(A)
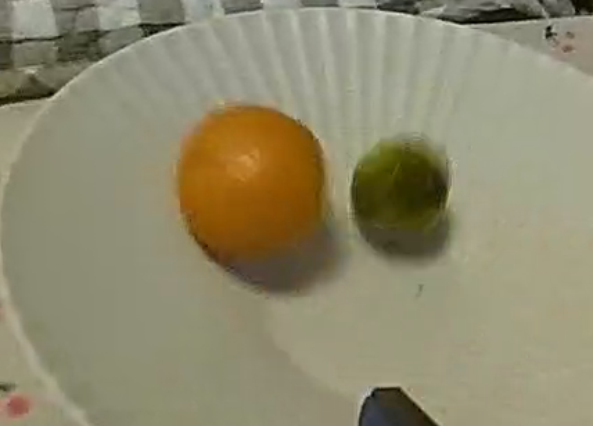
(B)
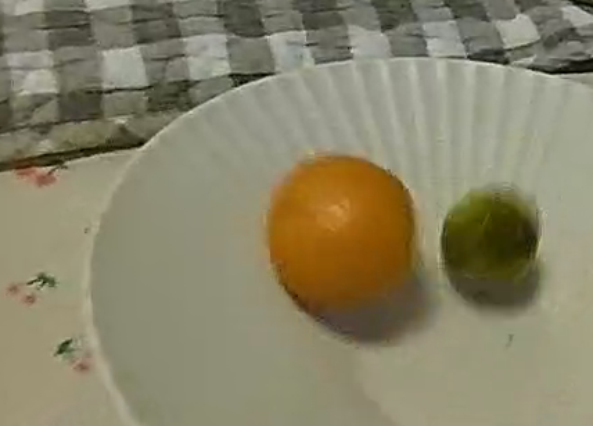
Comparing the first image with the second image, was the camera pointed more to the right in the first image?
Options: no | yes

yes

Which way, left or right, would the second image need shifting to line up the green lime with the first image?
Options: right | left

left

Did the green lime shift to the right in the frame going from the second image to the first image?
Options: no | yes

no

